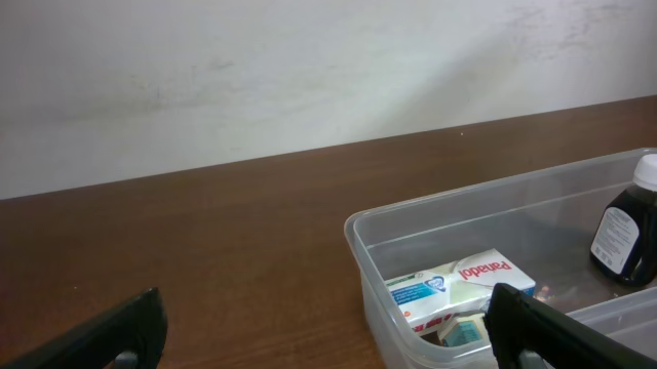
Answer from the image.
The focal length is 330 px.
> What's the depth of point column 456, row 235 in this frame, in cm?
It's 29.5 cm away.
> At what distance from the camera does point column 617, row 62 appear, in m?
Estimated at 0.683 m.
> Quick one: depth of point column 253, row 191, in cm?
Looks like 51.4 cm.
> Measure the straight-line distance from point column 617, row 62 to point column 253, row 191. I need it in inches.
Looks like 30.7 in.
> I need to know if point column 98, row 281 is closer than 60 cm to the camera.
Yes.
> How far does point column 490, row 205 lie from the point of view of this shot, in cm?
29.1 cm or so.
